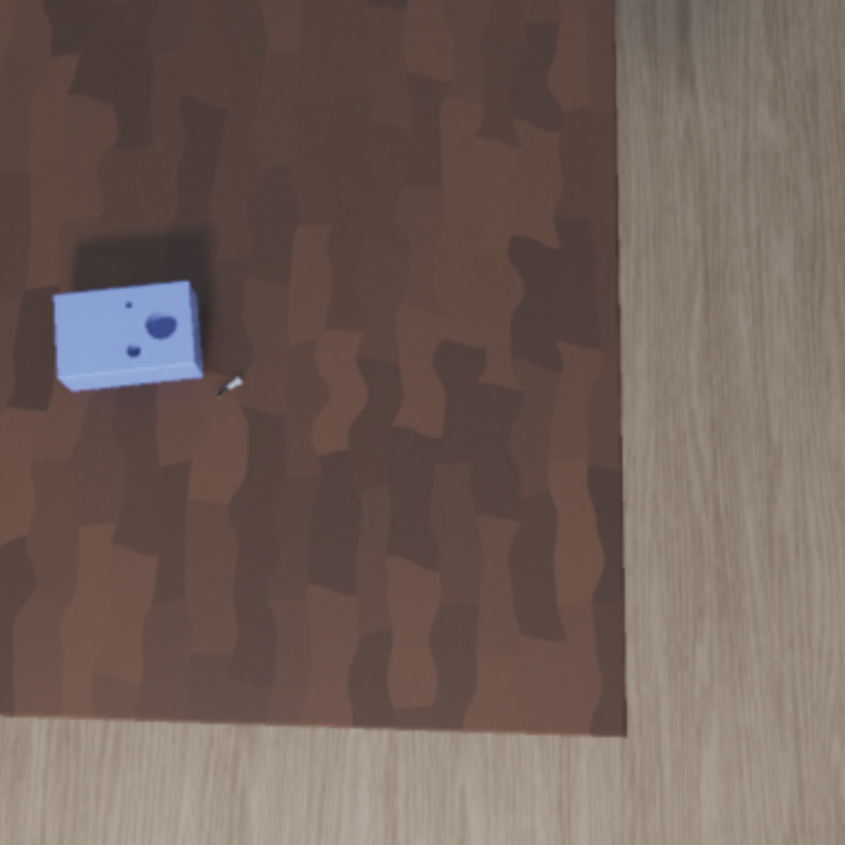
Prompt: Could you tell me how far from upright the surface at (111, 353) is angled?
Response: 90°

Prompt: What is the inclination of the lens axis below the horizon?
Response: 77°

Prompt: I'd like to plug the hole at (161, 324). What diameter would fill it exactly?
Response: 2 centimeters

